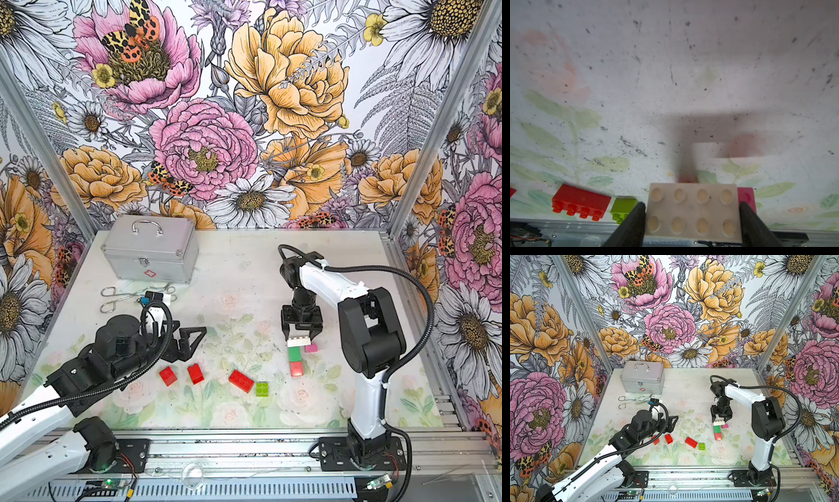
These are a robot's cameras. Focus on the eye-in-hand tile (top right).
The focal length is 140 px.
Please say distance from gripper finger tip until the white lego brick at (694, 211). 0.016 meters
